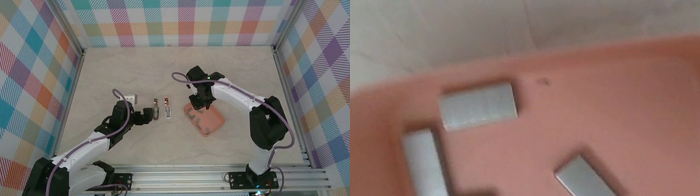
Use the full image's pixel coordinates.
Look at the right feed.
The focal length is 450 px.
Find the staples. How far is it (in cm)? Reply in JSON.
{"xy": [478, 104], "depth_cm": 15.8}
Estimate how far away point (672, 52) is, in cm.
15.3
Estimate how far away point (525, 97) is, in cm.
16.3
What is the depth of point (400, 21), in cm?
15.8
